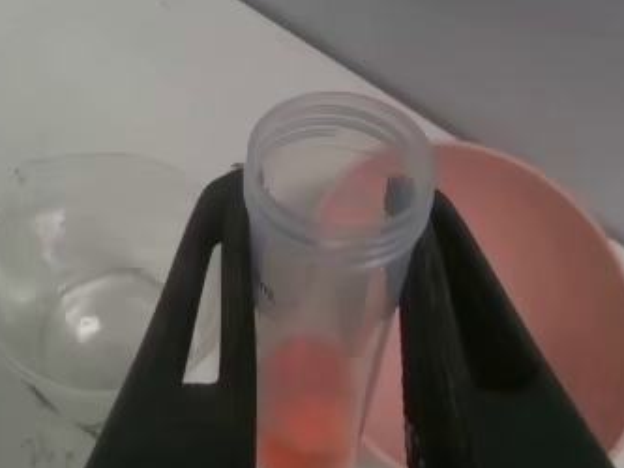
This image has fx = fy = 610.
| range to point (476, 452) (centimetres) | 7.3 |
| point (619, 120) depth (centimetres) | 31.3 |
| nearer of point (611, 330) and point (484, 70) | point (611, 330) |
